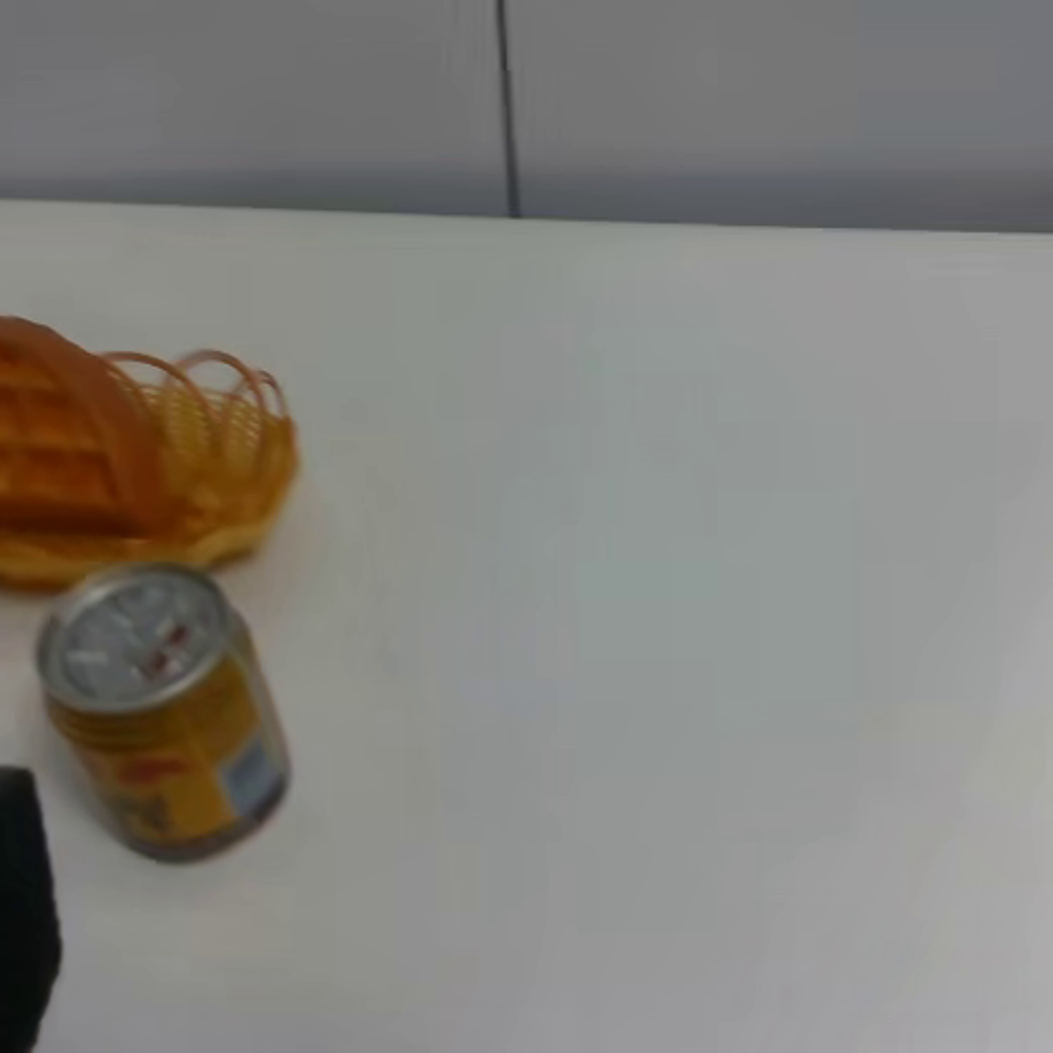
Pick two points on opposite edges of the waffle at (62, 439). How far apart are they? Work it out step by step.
Actual span ≈ 7.8 cm
Endpoints: (62, 336), (62, 534)
Span in pixels = 534 − 336 = 198 px
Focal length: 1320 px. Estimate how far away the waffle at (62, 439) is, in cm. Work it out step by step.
Depth = focal length × actual span ÷ span in pixels = 1320 × 7.8 ÷ 198 = 52.0 cm
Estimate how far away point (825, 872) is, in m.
0.436
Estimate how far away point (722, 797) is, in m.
0.456
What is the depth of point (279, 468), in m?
0.531
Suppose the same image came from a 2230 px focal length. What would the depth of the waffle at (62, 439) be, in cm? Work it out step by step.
Depth = focal length × actual span ÷ span in pixels = 2230 × 7.8 ÷ 198 = 87.8 cm
